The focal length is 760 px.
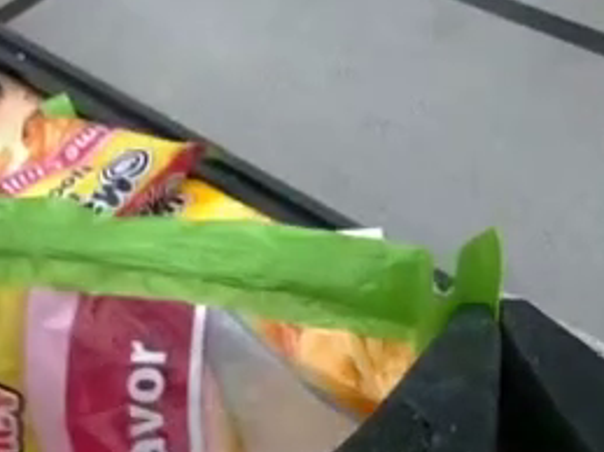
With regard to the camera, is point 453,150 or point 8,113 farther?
point 453,150

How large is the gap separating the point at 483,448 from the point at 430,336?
0.042 m

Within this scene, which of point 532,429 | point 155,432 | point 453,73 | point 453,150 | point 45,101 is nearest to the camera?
point 532,429

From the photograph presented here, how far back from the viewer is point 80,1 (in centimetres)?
197.9

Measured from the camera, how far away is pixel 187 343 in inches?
3.98

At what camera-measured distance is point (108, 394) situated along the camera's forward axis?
10.1 centimetres

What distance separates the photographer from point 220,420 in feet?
0.331

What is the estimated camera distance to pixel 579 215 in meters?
1.332

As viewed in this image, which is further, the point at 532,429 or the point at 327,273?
the point at 327,273

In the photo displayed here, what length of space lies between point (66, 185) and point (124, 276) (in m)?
0.245

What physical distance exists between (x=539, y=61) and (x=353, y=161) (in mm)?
482

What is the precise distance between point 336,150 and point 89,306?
1.441 metres

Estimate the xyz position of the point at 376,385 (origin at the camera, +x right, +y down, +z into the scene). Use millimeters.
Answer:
(11, 22, 104)

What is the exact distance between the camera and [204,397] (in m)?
0.101

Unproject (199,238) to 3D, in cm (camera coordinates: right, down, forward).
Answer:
(-1.4, 0.2, 10.8)

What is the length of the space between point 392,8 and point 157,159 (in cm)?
154.9

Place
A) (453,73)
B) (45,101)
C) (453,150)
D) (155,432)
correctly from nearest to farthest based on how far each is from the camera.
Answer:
(155,432) → (45,101) → (453,150) → (453,73)

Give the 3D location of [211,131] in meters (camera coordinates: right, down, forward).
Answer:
(-0.183, -0.198, 1.620)

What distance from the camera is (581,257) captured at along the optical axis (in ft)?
4.188

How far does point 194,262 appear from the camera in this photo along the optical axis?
10.6 cm

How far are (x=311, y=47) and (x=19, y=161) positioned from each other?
4.706ft

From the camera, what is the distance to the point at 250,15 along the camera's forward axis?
184.0 cm

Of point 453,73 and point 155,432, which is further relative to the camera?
point 453,73
